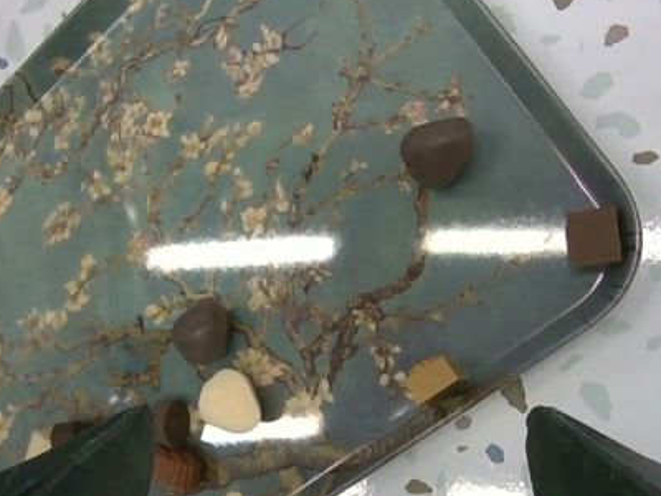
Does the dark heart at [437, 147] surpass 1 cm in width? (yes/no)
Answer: Yes.
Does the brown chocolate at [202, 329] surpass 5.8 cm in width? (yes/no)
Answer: No.
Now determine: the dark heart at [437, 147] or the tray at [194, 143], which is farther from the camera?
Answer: That would be the tray.
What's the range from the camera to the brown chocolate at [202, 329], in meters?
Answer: Somewhere near 0.326 m.
